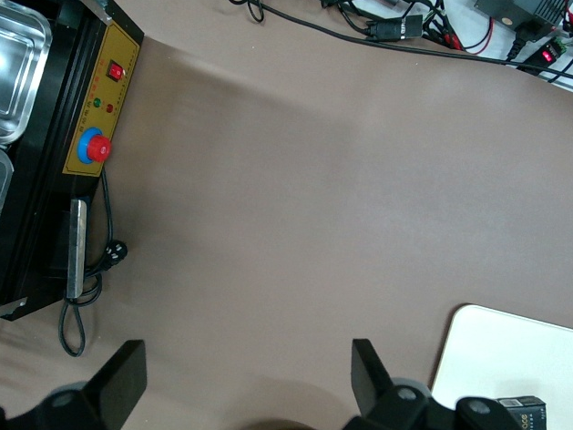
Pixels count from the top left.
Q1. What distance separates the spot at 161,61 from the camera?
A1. 574 millimeters.

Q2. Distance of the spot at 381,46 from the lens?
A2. 578 millimeters.

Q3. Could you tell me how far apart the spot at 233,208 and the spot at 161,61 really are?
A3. 264 millimeters.

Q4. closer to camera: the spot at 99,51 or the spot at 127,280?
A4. The spot at 99,51.

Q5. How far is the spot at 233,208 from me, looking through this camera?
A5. 587 millimeters.

